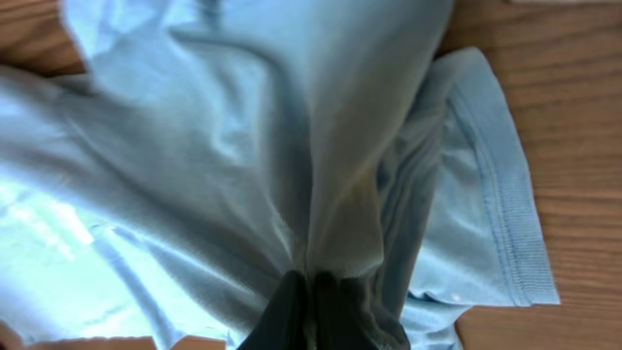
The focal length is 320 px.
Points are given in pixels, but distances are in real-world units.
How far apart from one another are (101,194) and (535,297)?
308mm

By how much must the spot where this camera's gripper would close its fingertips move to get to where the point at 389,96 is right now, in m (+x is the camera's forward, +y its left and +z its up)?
(0.051, -0.038, 0.070)

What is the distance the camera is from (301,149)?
0.594 feet

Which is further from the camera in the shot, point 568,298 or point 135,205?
point 135,205

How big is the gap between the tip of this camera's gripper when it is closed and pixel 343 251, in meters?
0.025

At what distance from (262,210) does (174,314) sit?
0.194m

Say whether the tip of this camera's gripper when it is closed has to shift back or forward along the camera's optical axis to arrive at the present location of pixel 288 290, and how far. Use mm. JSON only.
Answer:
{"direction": "back", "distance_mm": 17}

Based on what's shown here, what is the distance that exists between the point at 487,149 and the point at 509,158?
0.041 ft

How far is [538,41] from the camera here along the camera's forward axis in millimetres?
131

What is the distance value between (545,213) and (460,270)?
56 millimetres

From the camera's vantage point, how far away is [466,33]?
13.5 cm

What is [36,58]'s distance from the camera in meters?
0.196

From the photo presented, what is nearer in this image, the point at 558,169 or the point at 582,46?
the point at 582,46

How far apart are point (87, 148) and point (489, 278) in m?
0.278

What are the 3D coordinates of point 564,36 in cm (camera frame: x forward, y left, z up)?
(12.8, -10.5, 5.6)

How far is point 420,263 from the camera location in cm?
19.5

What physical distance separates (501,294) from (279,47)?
193 mm

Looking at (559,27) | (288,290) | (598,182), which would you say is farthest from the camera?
(598,182)

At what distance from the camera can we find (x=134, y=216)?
0.241 m

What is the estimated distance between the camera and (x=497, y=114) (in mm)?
149

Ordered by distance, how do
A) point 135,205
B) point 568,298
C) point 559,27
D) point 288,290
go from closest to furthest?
point 288,290, point 559,27, point 568,298, point 135,205

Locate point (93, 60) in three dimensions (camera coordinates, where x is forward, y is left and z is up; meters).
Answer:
(0.180, 0.124, 0.065)

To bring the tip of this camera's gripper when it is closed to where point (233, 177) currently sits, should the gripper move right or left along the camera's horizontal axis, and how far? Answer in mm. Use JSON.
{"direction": "left", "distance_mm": 49}

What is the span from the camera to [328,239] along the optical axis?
0.116 metres

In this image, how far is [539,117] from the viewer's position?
0.481 feet

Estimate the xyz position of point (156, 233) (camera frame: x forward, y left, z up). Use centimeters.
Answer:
(24.2, 11.7, -4.6)

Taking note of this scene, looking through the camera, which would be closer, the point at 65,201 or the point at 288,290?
the point at 288,290
